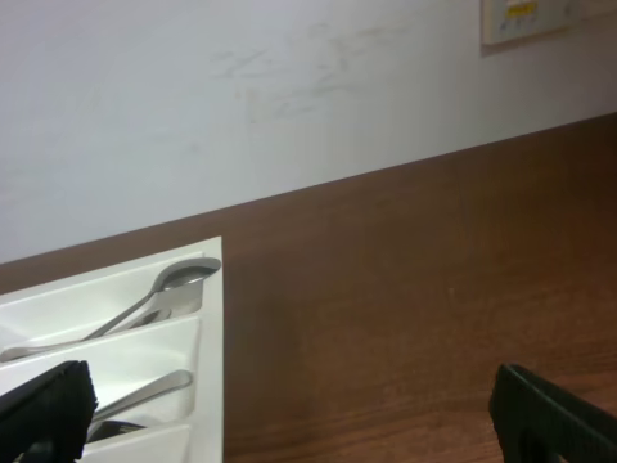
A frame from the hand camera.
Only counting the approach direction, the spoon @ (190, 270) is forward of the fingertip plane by 27.0 centimetres.
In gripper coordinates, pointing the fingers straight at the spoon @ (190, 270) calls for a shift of 9.4 centimetres left and 12.7 centimetres down.
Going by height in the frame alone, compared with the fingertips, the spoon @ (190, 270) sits higher.
